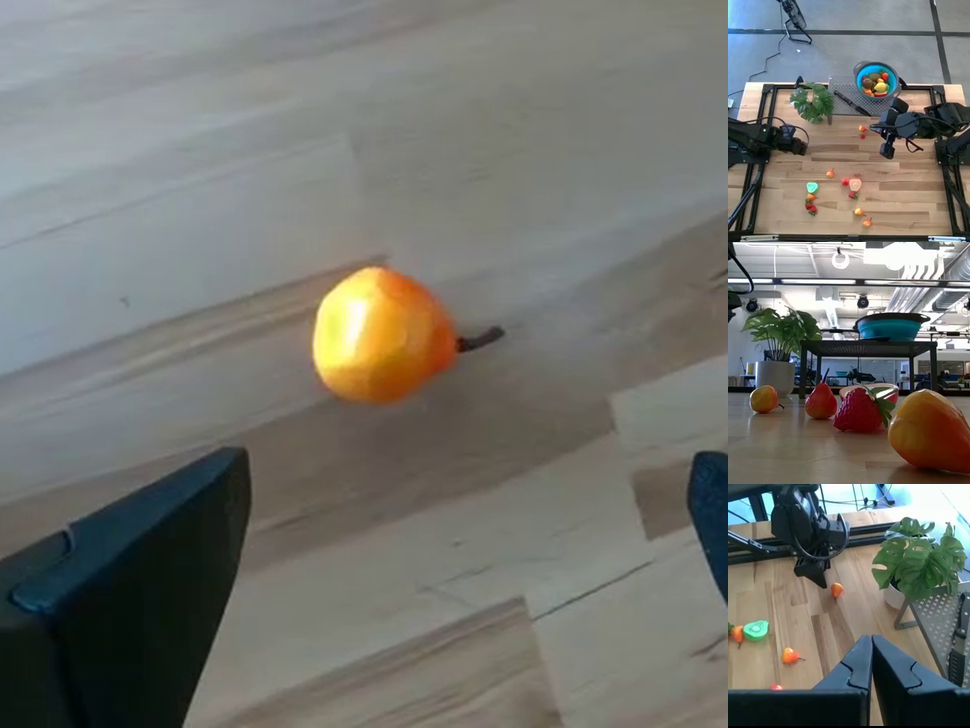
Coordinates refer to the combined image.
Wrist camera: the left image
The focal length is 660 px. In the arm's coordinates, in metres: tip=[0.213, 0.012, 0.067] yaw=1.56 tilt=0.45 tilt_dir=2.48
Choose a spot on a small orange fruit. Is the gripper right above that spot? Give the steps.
Small orange fruit: at (385, 336)
Going straight down, the gripper lands at: (376, 442)
Gap right in the picture ≈ -0.003 m
Gap up in the picture ≈ 0.026 m
Picture right, in the arm's axes = (cos(yaw), sin(yaw)) = (cos(1.56), sin(1.56)) = (0.011, 1.000)
Picture up, in the arm's axes = (-sin(yaw), cos(yaw)) = (-1.000, 0.011)
Move = gap right × picture right + gap up × picture up = -0.003 × (0.011, 1.000) + 0.026 × (-1.000, 0.011) = (-0.026, -0.003) m
Goal = tip + move = (0.213, 0.012) + (-0.026, -0.003) = (0.187, 0.009) m
Length of the move = √((-0.026)² + (-0.003)²) = 0.026 m
Lined up (within 0.02 m)? 0.026 ≥ 0.02, so no
